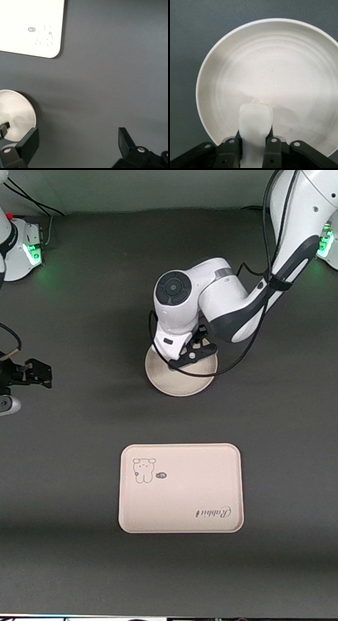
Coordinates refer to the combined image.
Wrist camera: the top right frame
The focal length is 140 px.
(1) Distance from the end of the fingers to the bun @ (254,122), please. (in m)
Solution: roughly 0.045 m
